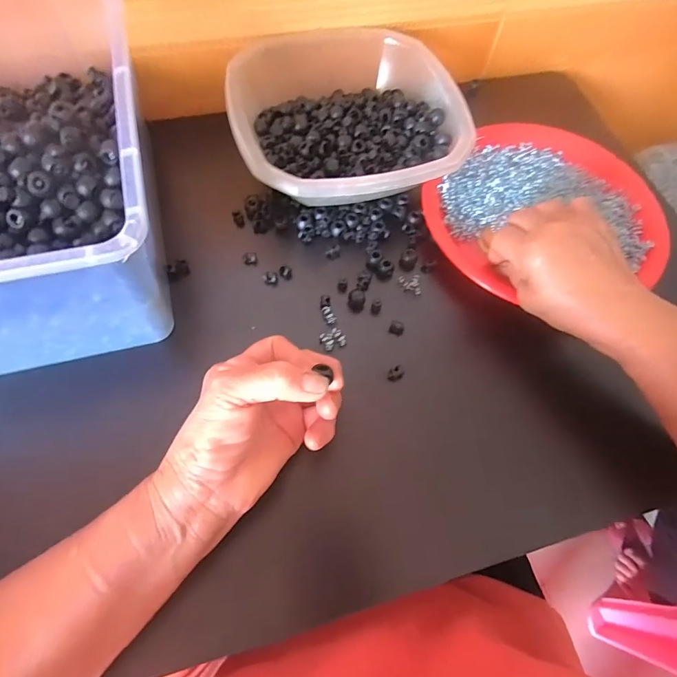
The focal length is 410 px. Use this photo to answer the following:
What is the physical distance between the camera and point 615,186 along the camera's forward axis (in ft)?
1.40

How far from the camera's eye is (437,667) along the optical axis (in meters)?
0.23

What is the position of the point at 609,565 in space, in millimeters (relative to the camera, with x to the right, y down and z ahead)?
(632, 530, 952)

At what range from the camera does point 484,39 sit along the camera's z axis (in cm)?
48.4

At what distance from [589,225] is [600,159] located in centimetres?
18.4

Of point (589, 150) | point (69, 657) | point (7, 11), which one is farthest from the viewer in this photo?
point (589, 150)

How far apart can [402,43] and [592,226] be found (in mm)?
270

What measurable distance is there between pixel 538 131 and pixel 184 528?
1.665 feet

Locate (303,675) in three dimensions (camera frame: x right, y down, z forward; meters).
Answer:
(-0.020, 0.194, 0.234)

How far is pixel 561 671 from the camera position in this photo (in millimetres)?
230

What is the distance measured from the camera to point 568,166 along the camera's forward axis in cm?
43.1

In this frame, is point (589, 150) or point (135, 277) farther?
point (589, 150)

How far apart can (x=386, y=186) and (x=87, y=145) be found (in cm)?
22.2

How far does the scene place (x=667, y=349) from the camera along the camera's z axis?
272 mm

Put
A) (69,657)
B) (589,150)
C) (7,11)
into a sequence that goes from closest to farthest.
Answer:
(69,657) → (7,11) → (589,150)

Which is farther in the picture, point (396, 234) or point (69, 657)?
point (396, 234)

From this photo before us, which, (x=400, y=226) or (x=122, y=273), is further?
(x=400, y=226)

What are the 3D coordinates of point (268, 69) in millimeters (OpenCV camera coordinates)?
(-70, -271, 410)

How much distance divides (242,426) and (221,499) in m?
0.04

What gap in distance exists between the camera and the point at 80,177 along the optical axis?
0.28 meters

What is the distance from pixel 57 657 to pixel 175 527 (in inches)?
2.90

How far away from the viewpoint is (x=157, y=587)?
22.6cm

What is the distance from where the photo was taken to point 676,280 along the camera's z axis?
0.43 metres
